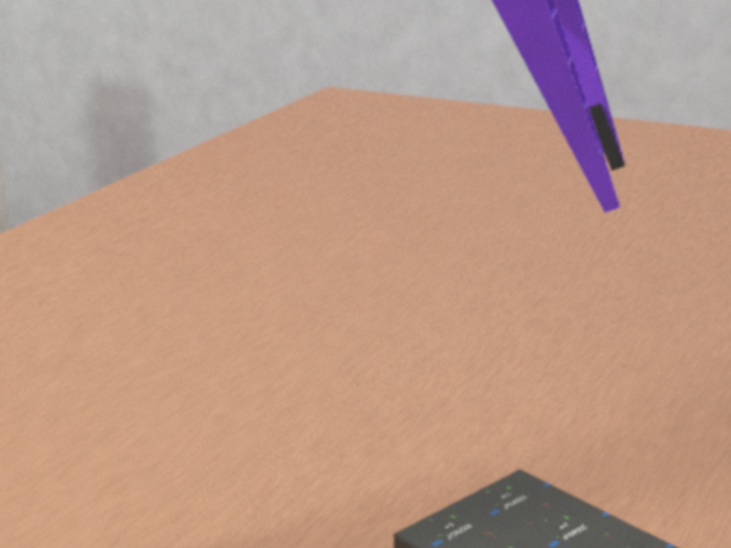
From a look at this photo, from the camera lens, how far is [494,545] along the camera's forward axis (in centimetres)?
92.6

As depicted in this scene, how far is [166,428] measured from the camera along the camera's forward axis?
113.3cm

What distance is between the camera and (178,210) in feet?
5.429

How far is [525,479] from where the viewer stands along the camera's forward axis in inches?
39.63

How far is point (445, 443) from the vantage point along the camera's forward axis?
3.582 ft

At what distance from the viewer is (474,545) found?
92.7 centimetres
